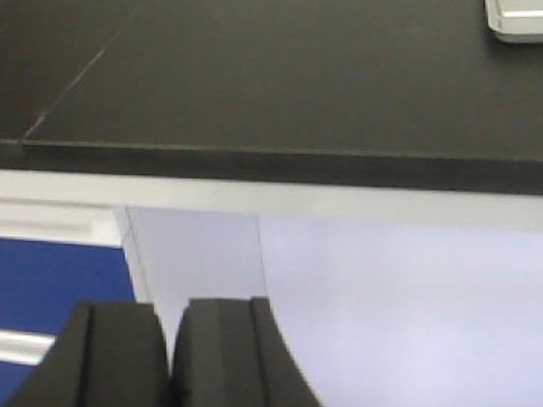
From where this photo was taken, how far away is the surface at 174,2?
A: 49.8 in B: 26.4 in

B

From where this photo was taken, how far away is the surface at 267,264?
A: 137.1 in B: 43.0 in C: 76.8 in

B

From where this photo was taken, how far away is the surface at 270,345?
A: 0.9 in B: 4.2 in C: 9.1 in D: 2.0 in

B

